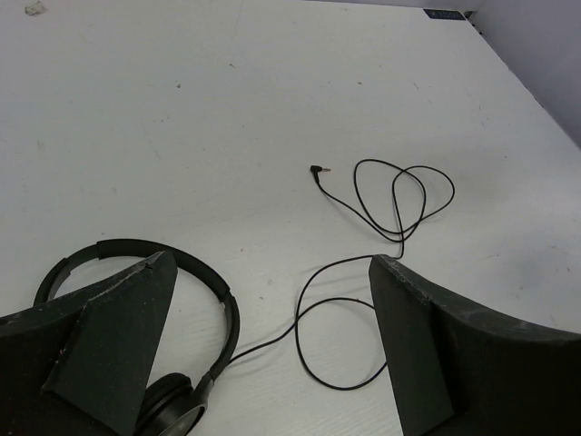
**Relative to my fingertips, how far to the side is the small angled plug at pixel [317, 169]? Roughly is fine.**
right 5 centimeters

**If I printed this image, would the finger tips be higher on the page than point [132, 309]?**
yes

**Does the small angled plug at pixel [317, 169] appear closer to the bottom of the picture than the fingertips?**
no

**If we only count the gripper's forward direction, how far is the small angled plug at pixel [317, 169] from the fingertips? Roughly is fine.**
26 centimeters

